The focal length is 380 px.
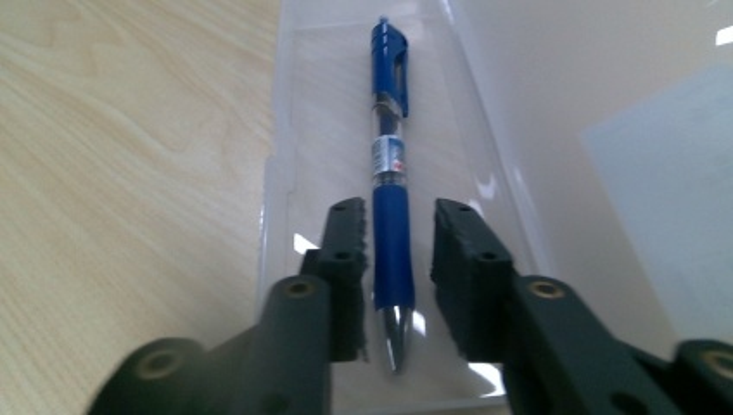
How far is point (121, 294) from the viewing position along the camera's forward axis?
0.118 meters

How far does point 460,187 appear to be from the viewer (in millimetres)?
133

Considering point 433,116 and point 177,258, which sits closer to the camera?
point 177,258

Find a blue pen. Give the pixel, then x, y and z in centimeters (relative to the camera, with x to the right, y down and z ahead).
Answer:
[391,196], at (0.7, -0.3, 10.0)

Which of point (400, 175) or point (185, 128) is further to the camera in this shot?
point (185, 128)

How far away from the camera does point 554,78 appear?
16.0 centimetres

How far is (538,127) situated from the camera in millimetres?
147

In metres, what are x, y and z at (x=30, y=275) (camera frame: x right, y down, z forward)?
(-0.111, 0.023, 0.124)

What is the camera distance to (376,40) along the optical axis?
15.9 centimetres

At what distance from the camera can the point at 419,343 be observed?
0.102 m

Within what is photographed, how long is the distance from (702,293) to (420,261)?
8.5 centimetres

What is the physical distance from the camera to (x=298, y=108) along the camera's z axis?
158mm

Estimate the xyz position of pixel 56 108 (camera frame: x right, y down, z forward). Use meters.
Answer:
(-0.138, -0.044, 0.166)

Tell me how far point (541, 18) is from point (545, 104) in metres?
0.061

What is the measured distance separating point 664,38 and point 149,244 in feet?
0.766

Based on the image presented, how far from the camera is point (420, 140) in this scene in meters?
0.145

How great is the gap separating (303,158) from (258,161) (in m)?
0.017

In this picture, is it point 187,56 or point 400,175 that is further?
point 187,56

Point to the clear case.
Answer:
(502, 173)
